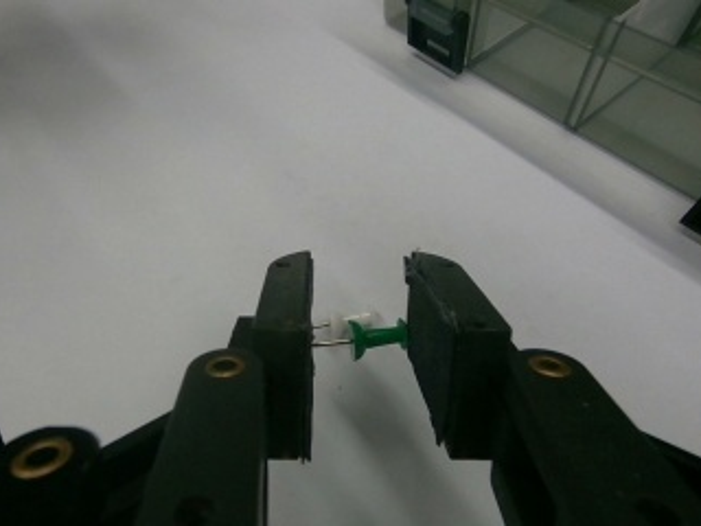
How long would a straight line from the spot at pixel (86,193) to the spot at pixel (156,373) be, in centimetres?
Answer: About 8.0 centimetres apart.
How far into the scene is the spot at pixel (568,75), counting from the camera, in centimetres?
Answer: About 15.5 centimetres.
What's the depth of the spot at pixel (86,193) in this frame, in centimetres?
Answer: Roughly 17.0 centimetres.
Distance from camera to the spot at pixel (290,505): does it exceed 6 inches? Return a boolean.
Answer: false
